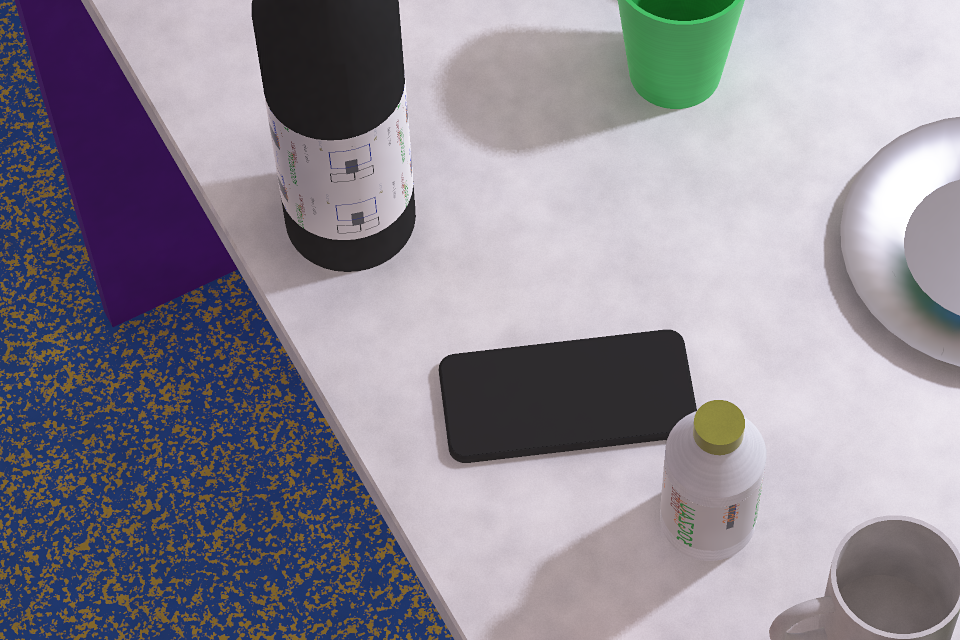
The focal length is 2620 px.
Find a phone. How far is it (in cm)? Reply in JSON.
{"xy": [565, 395], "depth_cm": 167.6}
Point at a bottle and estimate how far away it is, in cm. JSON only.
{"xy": [712, 482], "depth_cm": 154.4}
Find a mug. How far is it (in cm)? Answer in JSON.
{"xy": [884, 586], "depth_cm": 160.8}
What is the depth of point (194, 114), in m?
1.802
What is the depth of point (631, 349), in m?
1.692
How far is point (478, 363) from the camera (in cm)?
168.9
